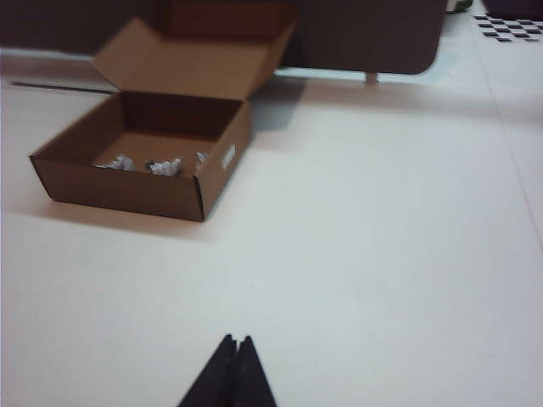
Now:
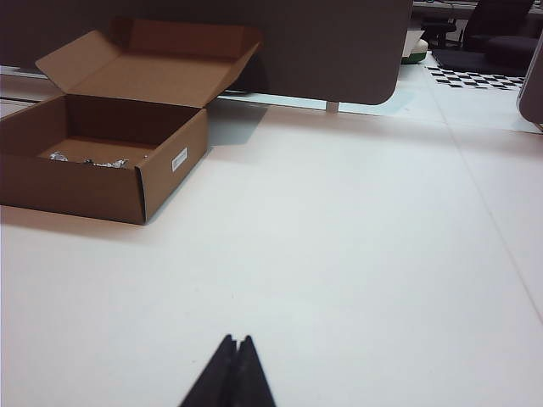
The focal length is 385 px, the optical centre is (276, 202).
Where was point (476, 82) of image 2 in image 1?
[527, 33]
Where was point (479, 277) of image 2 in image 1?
[509, 268]
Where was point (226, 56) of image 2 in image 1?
[264, 35]
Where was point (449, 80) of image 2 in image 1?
[497, 32]
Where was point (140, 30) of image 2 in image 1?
[179, 13]
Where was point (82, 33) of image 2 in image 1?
[124, 17]
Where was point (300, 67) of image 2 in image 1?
[338, 40]
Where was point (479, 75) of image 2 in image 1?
[531, 23]
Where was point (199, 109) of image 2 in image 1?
[243, 103]
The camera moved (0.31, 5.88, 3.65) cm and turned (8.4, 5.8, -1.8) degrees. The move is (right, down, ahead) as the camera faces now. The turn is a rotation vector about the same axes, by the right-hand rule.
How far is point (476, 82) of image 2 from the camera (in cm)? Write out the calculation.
In image 1: (527, 33)
Lens distortion: small
With the camera's turn undone = (527, 33) rotated by (-8.4, -5.8, 1.8) degrees = (468, 110)
Parallax in y = 110 − 82 = 28 px
Pixels from centre = 110 − 202 = -92 px
Depth = (focal length × move down − pixels from centre × move ahead) / parallax = (385 × 5.88 − (-92) × 3.65) / 28 = (2263.8 − (-335.8)) / 28 = 2599.6 / 28 = 92.8 cm
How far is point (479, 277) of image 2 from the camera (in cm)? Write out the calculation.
In image 1: (509, 268)
Lens distortion: small
With the camera's turn undone = (509, 268) rotated by (-8.4, -5.8, 1.8) degrees = (463, 329)
Parallax in y = 329 − 277 = 52 px
Pixels from centre = 329 − 202 = 127 px
Depth = (focal length × move down − pixels from centre × move ahead) / parallax = (385 × 5.88 − 127 × 3.65) / 52 = (2263.8 − 463.55) / 52 = 1800.25 / 52 = 34.6 cm
